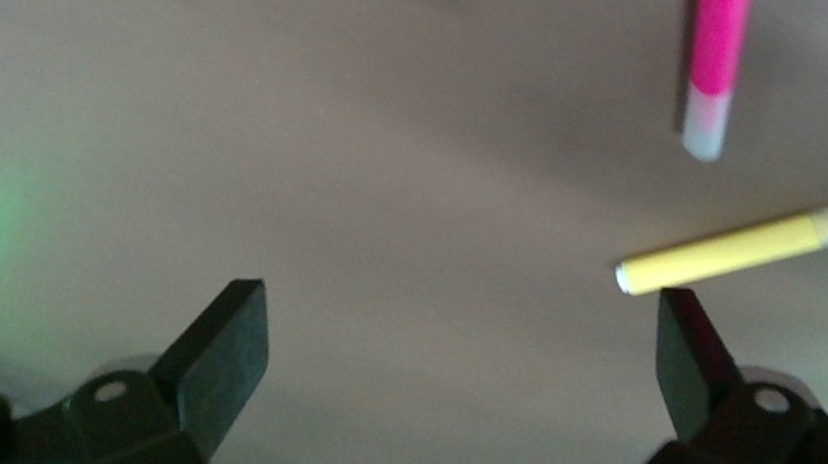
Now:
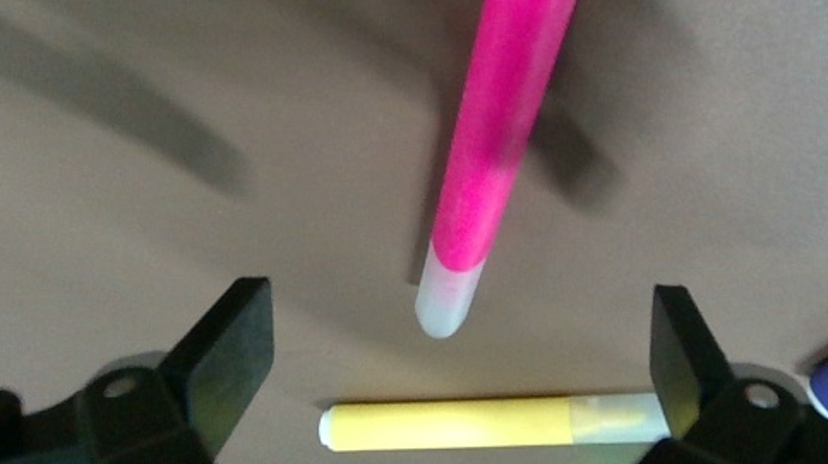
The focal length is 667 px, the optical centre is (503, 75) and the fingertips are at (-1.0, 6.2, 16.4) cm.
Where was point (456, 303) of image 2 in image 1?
[716, 125]
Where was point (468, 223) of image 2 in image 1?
[719, 54]
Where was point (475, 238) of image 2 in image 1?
[726, 66]
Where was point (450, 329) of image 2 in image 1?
[710, 154]
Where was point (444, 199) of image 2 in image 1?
[698, 39]
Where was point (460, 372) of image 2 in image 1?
[717, 206]
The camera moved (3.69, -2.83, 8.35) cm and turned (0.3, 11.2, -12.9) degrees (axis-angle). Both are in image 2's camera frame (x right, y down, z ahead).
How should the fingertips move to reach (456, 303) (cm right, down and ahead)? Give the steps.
Same point in image 1: (716, 125)
Lens distortion: small
Corrected for the turn = (716, 125) rotated by (-0.3, -11.2, 12.9) degrees = (564, 157)
Parallax in y = 157 - 303 = -146 px
Pixels from centre = 157 - 75 = 82 px
Depth = (focal length * move down - pixels from centre * move ahead) / parallax = (667 * (-2.83) - 82 * 8.35) / (-146) = (-1887.61 - 684.7) / (-146) = -2572.31 / (-146) = 17.6 cm
Right of the camera = (x - centre x) * depth / focal length = (456 - 503) * 17.6 / 667 = -1.2 cm
Down from the camera = (y - centre y) * depth / focal length = (303 - 75) * 17.6 / 667 = 6.0 cm
Offset = (right, down, depth) - fingertips = (-1.2, 6.0, 17.6) - (-1.0, 6.2, 16.4) = (-0.2, -0.2, 1.2) cm
Would the fingertips close on that exact spot? maybe
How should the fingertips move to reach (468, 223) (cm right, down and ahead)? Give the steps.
Same point in image 1: (719, 54)
Lens distortion: small
Corrected for the turn = (719, 54) rotated by (-0.3, -11.2, 12.9) degrees = (582, 91)
Parallax in y = 91 - 223 = -132 px
Pixels from centre = 91 - 75 = 16 px
Depth = (focal length * move down - pixels from centre * move ahead) / parallax = (667 * (-2.83) - 16 * 8.35) / (-132) = (-1887.61 - 133.6) / (-132) = -2021.21 / (-132) = 15.3 cm
Right of the camera = (x - centre x) * depth / focal length = (468 - 503) * 15.3 / 667 = -0.8 cm
Down from the camera = (y - centre y) * depth / focal length = (223 - 75) * 15.3 / 667 = 3.4 cm
Offset = (right, down, depth) - fingertips = (-0.8, 3.4, 15.3) - (-1.0, 6.2, 16.4) = (0.2, -2.8, -1.1) cm
Would the fingertips close on that exact spot? no
